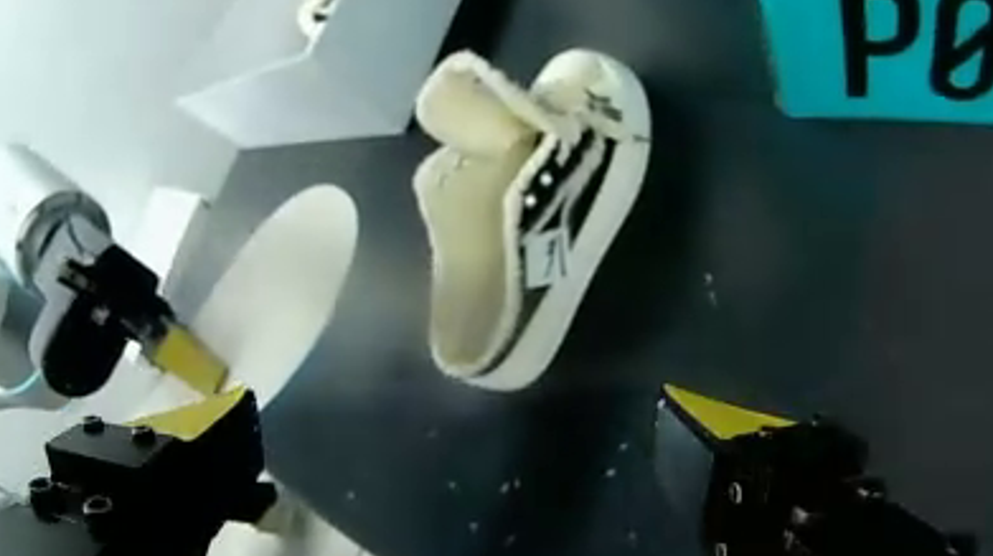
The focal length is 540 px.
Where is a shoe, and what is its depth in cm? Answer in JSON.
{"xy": [534, 178], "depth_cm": 31.1}
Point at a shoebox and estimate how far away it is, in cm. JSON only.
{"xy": [267, 85], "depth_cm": 54.9}
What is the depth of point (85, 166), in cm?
130.4
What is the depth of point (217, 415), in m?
0.097
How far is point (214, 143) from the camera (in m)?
1.628
